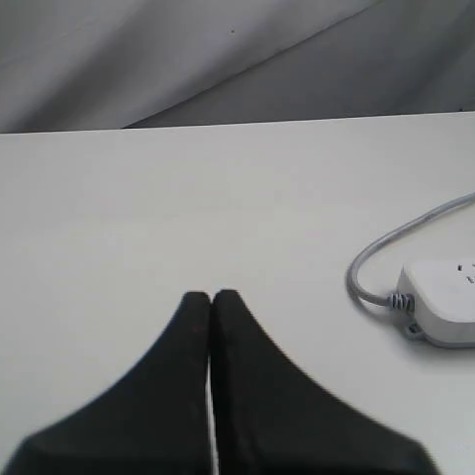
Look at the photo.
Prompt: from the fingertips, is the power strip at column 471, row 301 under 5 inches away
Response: no

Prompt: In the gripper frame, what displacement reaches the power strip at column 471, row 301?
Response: 7.2 inches to the right, 4.2 inches down, 7.9 inches forward

